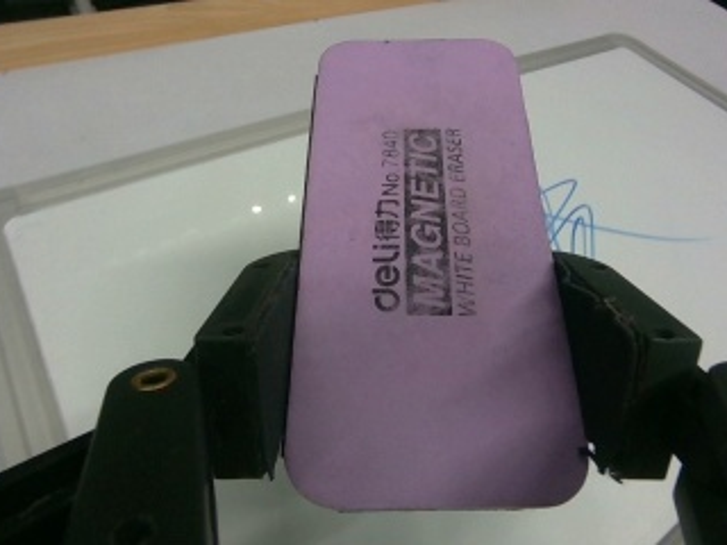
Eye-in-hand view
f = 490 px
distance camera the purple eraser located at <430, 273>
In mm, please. ~89 mm
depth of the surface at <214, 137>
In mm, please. ~254 mm
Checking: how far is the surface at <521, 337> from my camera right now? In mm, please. ~86 mm
